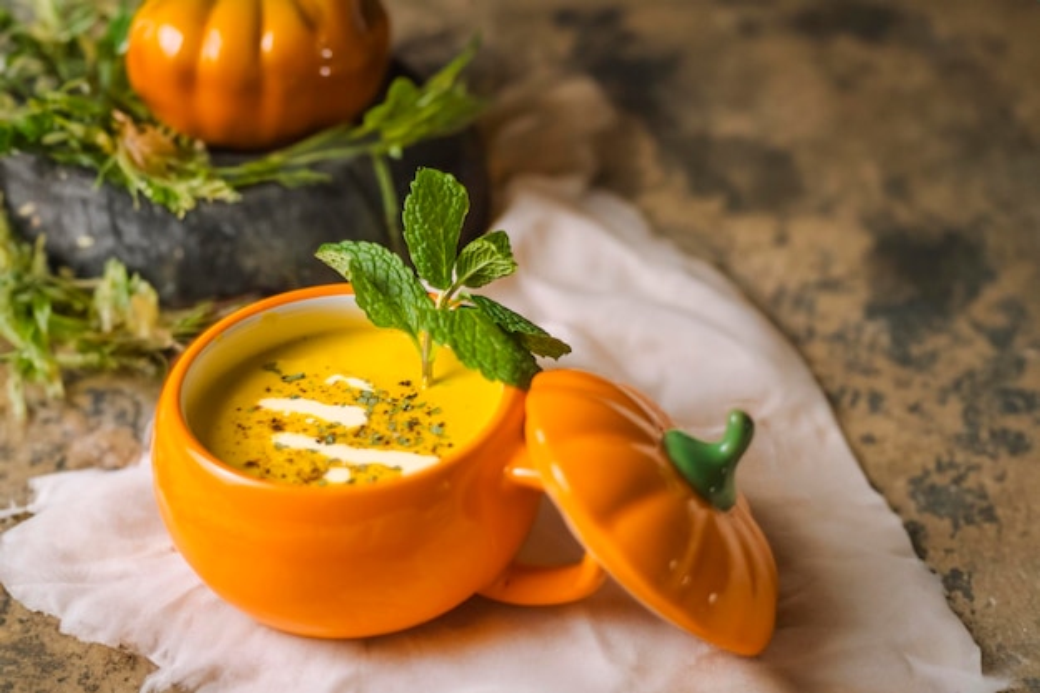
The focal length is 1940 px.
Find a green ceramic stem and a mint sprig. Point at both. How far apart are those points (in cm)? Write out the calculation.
Green ceramic stem: pixel (711, 459), depth: about 55.3 cm
Mint sprig: pixel (446, 288), depth: about 58.3 cm
Difference in the image plane: about 9.2 cm
Depth difference = 58.3 - 55.3 = 3.0 cm
Straight-line distance = sqrt(difference in the image plane^2 + depth difference^2) = sqrt(9.2^2 + 3.0^2) = 9.7 cm
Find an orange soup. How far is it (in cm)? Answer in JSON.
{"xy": [343, 407], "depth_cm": 57.4}
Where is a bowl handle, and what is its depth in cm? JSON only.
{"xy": [542, 575], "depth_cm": 58.6}
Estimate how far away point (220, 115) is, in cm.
72.0
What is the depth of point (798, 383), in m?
0.704
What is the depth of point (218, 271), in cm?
72.0
